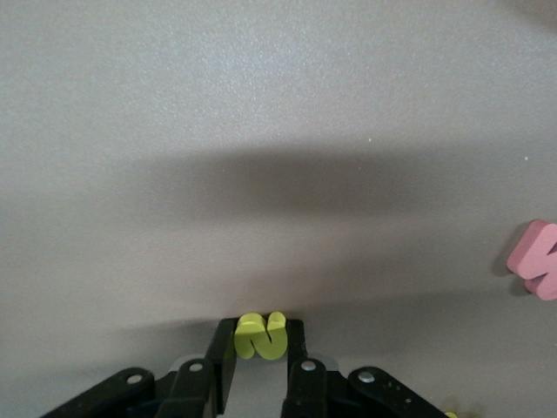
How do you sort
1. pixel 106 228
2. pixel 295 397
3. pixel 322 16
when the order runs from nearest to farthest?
pixel 295 397, pixel 322 16, pixel 106 228

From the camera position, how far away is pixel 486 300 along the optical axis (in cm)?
15.1

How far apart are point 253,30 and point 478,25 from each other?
0.083 m

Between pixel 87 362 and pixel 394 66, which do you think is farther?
pixel 87 362

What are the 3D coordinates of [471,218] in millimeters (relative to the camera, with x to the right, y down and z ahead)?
(80, 2, 142)

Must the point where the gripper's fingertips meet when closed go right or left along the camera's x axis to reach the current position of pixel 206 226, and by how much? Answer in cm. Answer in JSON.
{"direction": "left", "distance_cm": 2.1}

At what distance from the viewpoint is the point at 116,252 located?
0.147 m

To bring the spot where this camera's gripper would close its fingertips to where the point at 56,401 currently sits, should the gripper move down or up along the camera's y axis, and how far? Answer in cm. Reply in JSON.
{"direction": "down", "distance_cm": 3.1}

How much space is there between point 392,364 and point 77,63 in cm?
18.7

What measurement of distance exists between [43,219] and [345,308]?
5.39 inches

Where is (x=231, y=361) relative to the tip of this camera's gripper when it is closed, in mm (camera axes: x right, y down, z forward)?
(-12, 3, -18)

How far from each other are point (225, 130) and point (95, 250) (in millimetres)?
78

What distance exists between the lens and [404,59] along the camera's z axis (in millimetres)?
127

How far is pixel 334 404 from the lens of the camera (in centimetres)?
10.6

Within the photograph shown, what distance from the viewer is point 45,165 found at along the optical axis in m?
0.138

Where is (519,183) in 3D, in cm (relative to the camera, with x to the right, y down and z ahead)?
(9.8, -1.2, 13.8)

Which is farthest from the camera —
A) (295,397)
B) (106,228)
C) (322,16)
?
(106,228)

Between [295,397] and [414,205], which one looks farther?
[414,205]

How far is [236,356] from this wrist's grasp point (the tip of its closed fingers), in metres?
0.014

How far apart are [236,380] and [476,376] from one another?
0.116 m

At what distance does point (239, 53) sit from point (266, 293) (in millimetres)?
99

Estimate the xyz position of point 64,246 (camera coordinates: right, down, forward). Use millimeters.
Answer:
(-94, 15, 146)

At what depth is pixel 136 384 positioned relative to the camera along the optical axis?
106 mm

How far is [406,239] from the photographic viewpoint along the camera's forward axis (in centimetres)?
14.4

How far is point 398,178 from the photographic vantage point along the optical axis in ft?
0.452

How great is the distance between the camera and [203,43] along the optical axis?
4.97 inches

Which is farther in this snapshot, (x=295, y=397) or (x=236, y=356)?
(x=236, y=356)
